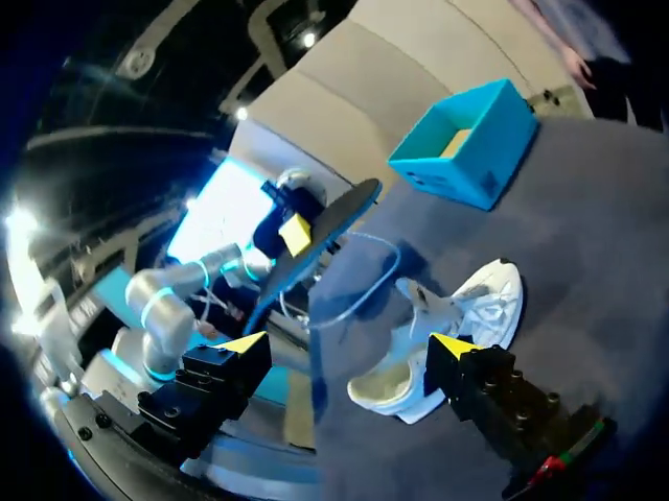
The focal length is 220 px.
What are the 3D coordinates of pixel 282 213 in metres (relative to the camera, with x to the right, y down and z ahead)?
(-0.087, -0.057, 0.275)

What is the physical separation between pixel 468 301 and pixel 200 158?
5431mm

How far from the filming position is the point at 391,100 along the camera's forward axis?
1638mm

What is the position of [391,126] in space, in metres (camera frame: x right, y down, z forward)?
(0.389, -1.201, 1.749)

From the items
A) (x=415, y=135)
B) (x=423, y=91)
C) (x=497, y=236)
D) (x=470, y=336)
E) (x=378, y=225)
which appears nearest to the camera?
(x=470, y=336)

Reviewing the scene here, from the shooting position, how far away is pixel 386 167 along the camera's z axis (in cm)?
180.9

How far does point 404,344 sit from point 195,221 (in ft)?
6.393

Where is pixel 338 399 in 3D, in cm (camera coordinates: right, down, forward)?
(-2.6, 33.2, 43.6)

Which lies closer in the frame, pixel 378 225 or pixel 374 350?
pixel 374 350

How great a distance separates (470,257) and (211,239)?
1.904m

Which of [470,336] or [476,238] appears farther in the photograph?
[476,238]

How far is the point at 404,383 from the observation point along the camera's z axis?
26.6cm

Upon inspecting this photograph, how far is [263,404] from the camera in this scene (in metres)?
1.914

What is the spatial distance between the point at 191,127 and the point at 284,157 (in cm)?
383.1

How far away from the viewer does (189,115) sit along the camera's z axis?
2949 mm

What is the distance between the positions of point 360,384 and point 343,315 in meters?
0.380

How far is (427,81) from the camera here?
155.4cm

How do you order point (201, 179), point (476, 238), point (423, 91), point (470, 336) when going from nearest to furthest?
point (470, 336)
point (476, 238)
point (423, 91)
point (201, 179)

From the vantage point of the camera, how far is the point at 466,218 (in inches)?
16.87

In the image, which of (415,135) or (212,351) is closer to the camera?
(212,351)

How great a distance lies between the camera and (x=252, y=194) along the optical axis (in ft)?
5.666

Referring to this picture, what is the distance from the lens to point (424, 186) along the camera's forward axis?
585mm

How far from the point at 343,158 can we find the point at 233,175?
977 mm
